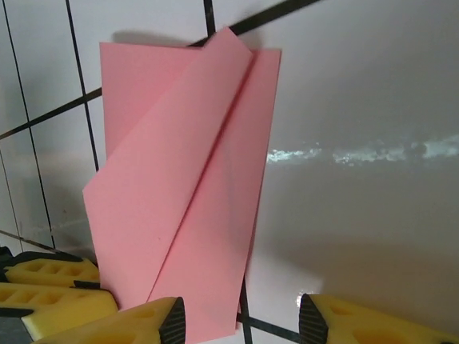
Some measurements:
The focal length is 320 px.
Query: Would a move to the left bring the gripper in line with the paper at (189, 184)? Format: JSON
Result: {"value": true}
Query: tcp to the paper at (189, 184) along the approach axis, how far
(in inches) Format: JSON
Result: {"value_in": 1.7}
